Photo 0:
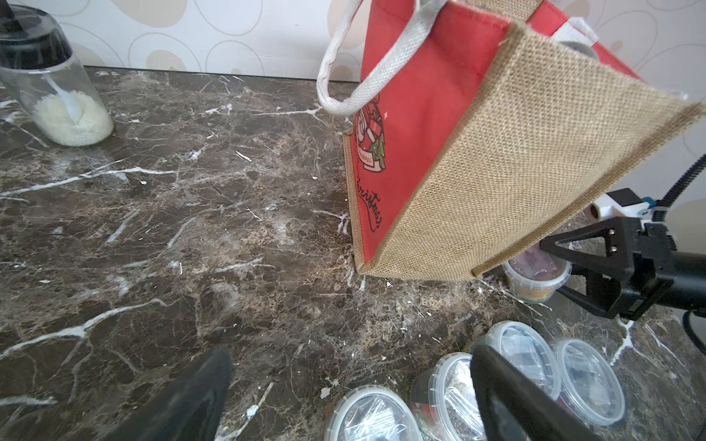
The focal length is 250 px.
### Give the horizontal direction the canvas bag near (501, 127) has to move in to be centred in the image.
left

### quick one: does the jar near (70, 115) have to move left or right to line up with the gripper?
right

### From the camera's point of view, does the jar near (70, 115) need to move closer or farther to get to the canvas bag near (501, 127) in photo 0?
closer

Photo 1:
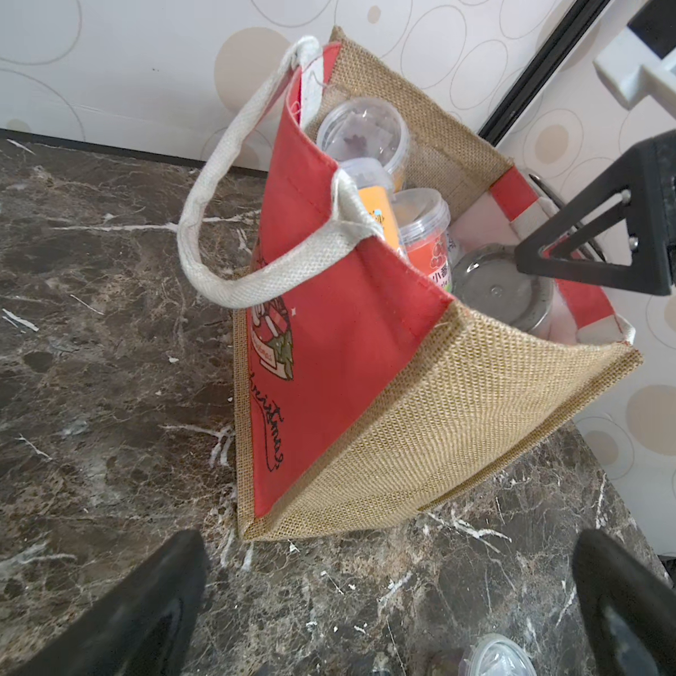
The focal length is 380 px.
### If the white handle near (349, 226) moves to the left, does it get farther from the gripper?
yep

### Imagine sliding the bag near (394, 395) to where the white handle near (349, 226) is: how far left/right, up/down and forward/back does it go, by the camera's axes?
left by 1.9 cm; up by 6.7 cm; back by 1.3 cm

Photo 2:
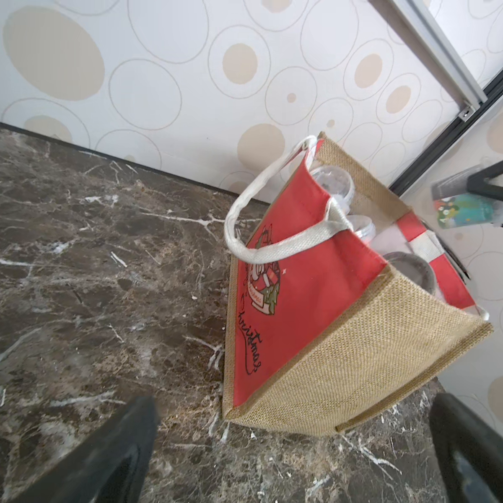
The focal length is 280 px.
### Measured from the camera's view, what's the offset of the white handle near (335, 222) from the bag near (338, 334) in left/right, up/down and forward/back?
left by 0.4 cm; up by 8.9 cm; back by 1.2 cm

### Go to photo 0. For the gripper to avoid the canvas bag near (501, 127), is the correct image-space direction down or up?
down

